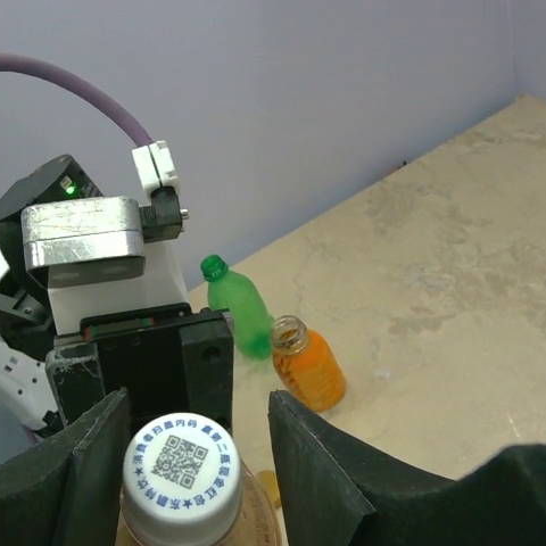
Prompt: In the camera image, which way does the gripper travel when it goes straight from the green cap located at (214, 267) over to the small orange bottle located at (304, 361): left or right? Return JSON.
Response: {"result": "right"}

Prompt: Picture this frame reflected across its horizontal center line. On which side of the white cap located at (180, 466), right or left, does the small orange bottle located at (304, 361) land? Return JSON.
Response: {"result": "right"}

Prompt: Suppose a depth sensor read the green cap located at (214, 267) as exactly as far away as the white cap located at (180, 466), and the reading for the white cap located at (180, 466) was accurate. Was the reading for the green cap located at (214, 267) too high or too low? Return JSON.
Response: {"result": "too low"}

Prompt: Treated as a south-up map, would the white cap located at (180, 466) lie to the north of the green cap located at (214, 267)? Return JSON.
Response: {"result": "yes"}

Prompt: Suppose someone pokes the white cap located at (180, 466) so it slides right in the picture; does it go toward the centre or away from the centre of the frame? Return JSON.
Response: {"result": "toward the centre"}

